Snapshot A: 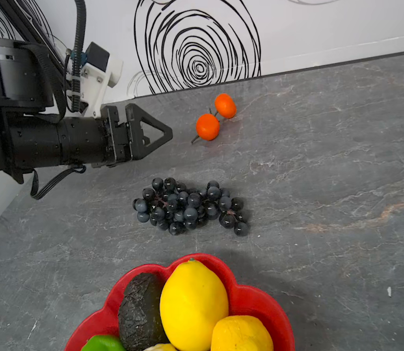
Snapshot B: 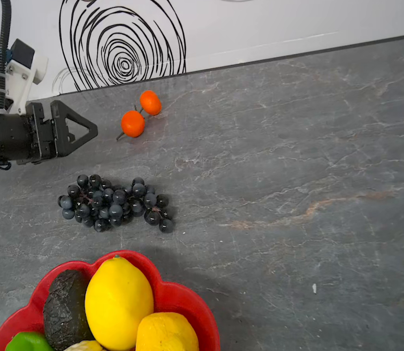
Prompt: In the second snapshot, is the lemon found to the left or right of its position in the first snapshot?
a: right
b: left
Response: b

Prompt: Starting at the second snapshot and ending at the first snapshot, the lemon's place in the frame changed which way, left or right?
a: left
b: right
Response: b

